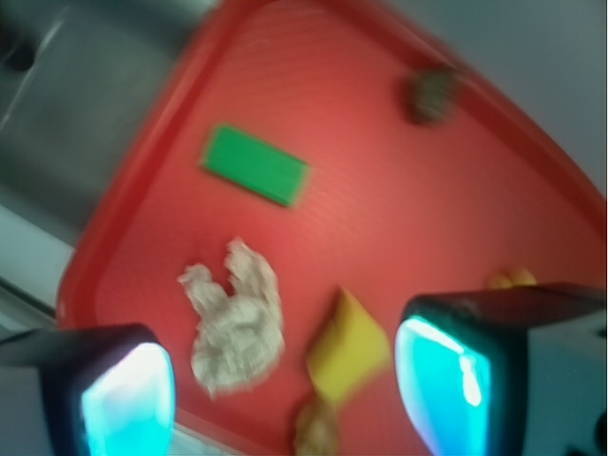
**Question:** What's the distance from my viewpoint to the point at <301, 199>? [mm] Roughly is fine. Return JSON.
**Answer:** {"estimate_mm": 218}

**Question:** Please report the distance between the lens and the point at <151, 78>. [mm] Roughly is fine. Return JSON.
**Answer:** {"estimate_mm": 201}

**Question:** Tell me how far it is between the point at <301, 199> and the point at <151, 78>. [mm] Roughly is fine. Return JSON.
**Answer:** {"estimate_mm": 128}

**Question:** quick check: the point at <549, 269> or the point at <165, 170> closer to cam? Return JSON.
**Answer:** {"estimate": "point at <165, 170>"}

**Question:** I want to know how far the point at <203, 312> is from the camera. [mm] Roughly is fine. Return JSON.
**Answer:** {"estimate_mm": 202}

**Question:** Where along the depth axis is the point at <322, 322>, counting from the camera? [mm] Roughly is fine. Return JSON.
**Answer:** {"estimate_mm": 226}

**Question:** Tell me if the point at <384, 328> is nearer to the camera than 400 mm. Return JSON.
**Answer:** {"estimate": true}

